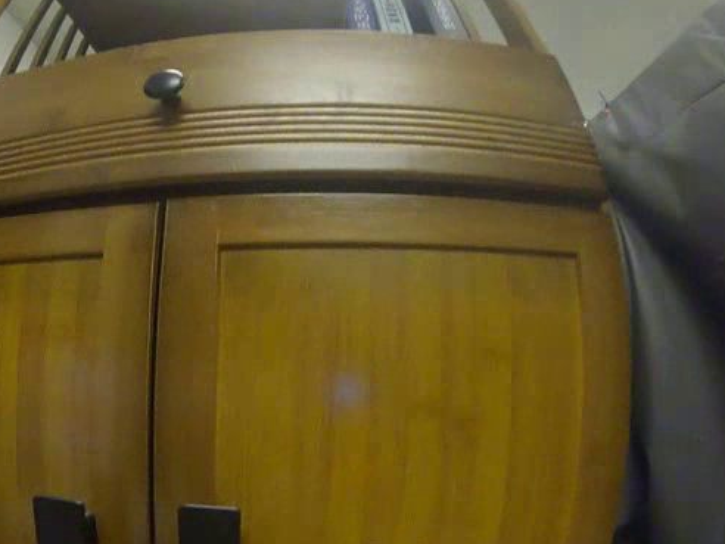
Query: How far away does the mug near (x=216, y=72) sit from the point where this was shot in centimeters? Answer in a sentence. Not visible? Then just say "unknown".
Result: unknown
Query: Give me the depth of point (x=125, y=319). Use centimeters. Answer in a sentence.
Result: The camera is 23.4 centimetres from point (x=125, y=319).
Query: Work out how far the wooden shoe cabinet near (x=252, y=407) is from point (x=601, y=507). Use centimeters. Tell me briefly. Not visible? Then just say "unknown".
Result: About 22.0 centimetres.
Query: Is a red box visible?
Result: Nope
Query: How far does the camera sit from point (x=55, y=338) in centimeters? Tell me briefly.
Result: Close to 22.5 centimetres.
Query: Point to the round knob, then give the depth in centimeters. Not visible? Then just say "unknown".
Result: (x=165, y=87), 26.5 centimetres
